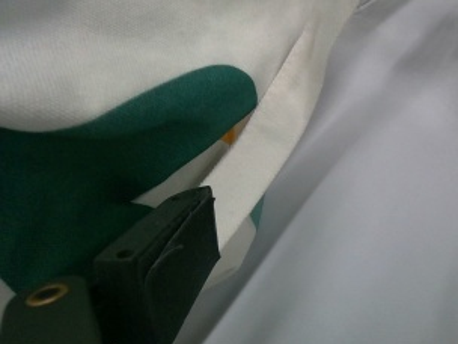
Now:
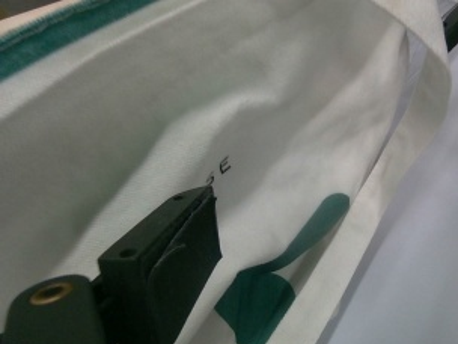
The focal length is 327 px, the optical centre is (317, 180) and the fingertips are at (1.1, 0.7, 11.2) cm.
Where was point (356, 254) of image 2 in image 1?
[266, 170]
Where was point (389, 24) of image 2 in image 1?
out of view
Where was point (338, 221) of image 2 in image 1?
[240, 120]
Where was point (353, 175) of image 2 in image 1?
[262, 52]
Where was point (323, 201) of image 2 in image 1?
[198, 69]
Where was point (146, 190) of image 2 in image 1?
out of view
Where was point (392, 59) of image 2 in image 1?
out of view
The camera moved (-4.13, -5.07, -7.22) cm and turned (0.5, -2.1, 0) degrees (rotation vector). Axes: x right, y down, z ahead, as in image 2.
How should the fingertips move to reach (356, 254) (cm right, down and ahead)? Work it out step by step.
In image 1: (266, 170)
Lens distortion: small
Corrected for the turn = (266, 170) rotated by (-0.5, 2.1, 0) degrees = (278, 173)
Shift in y = 173 - 254 = -81 px
Pixels from centre = 173 - 180 = -7 px
Depth = (focal length · move down - pixels from centre · move ahead) / shift = (327 · (-5.07) - (-7) · (-7.22)) / (-81) = (-1657.89 - 50.54) / (-81) = -1708.43 / (-81) = 21.1 cm
Right of the camera = (x - centre x) · depth / focal length = (356 - 317) · 21.1 / 327 = 2.5 cm
Down from the camera = (y - centre y) · depth / focal length = (254 - 180) · 21.1 / 327 = 4.8 cm
Offset = (right, down, depth) - fingertips = (2.5, 4.8, 21.1) - (1.1, 0.7, 11.2) = (1.4, 4.1, 9.9) cm
Between the fingers? no
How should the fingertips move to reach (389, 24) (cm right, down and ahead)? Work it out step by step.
In image 1: out of view, so can't triangulate
Depth ≈ 21.3 cm
Right of the camera = (x - centre x) · depth / focal length = (389 - 317) · 21.3 / 327 = 4.7 cm
Down from the camera = (y - centre y) · depth / focal length = (24 - 180) · 21.3 / 327 = -10.2 cm
Offset = (right, down, depth) - fingertips = (4.7, -10.2, 21.3) - (1.1, 0.7, 11.2) = (3.6, -10.9, 10.1) cm
Between the fingers? no
